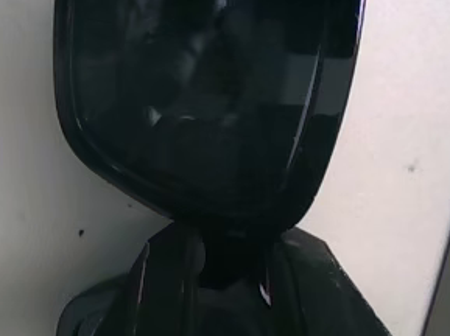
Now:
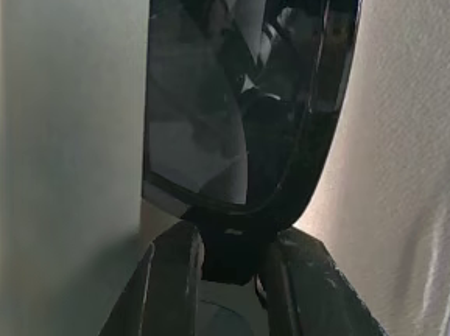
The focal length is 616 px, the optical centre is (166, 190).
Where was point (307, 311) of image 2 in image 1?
on the gripper
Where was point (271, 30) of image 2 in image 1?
moved
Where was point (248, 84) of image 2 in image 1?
moved
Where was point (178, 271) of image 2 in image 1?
on the gripper
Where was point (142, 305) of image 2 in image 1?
on the gripper
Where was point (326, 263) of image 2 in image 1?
on the gripper
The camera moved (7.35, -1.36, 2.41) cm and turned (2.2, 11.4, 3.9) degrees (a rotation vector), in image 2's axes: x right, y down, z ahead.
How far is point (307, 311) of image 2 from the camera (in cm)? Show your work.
Same point in image 1: it moves with the camera, so can't triangulate
Estimated depth ≈ 9.2 cm
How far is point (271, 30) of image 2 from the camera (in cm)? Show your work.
Same point in image 1: it moved, so can't triangulate
Estimated depth ≈ 10.7 cm
